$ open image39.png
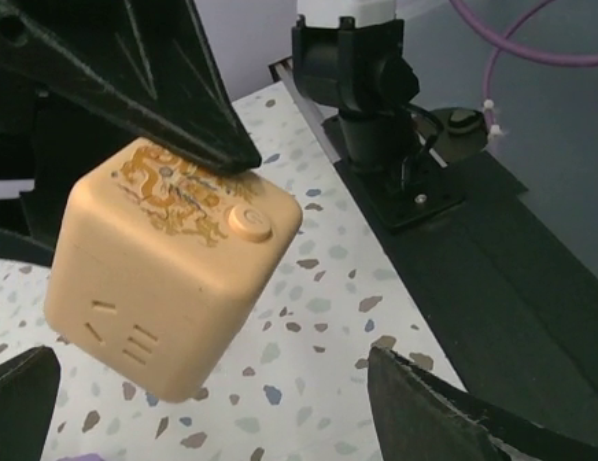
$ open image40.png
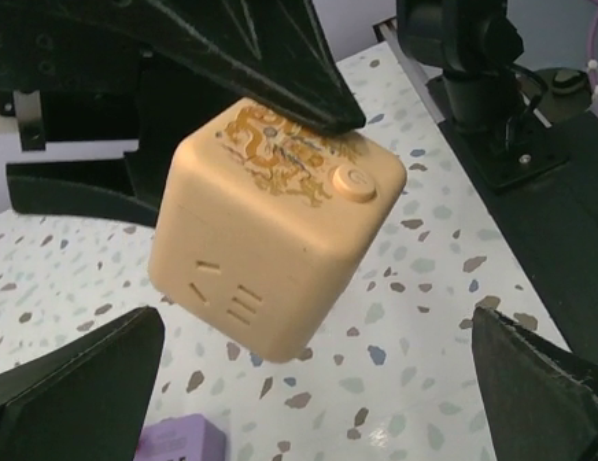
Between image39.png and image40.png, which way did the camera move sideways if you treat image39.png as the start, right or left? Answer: Left
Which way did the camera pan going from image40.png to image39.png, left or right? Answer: Right
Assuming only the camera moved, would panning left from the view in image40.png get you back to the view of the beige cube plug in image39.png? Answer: No
